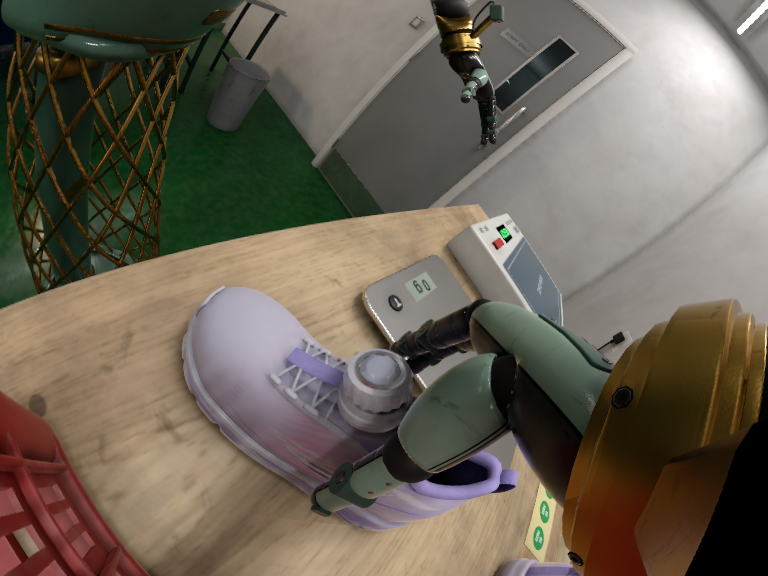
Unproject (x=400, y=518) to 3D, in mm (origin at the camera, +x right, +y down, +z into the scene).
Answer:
(9, 131, 138)

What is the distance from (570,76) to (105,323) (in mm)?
1842

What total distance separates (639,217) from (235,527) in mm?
1875

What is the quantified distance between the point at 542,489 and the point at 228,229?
1445 millimetres

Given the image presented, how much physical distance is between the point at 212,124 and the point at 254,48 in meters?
0.655

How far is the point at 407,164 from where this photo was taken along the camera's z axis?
170.3cm

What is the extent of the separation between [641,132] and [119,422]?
1987 mm

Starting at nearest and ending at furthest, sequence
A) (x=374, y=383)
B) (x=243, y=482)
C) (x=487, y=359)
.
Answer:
(x=487, y=359), (x=374, y=383), (x=243, y=482)

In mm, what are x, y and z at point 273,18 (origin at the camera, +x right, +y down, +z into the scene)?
(-735, -1792, 1353)

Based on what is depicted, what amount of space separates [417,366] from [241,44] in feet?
12.153

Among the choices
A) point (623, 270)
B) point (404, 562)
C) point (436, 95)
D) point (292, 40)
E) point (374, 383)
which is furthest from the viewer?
point (292, 40)

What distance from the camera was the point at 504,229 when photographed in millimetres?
644

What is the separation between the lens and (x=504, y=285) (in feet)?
1.521

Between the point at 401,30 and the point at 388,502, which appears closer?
the point at 388,502

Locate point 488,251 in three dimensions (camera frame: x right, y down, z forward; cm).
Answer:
(16.7, -5.8, 46.4)

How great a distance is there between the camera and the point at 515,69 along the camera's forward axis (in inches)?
47.77

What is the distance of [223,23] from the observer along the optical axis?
2.264m

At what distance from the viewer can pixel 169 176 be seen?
44.87 inches

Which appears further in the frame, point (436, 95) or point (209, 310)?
point (436, 95)

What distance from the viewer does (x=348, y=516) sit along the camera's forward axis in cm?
14.9

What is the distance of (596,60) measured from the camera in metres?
0.967

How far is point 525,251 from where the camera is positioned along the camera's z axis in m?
0.699

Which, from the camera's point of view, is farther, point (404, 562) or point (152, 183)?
point (152, 183)
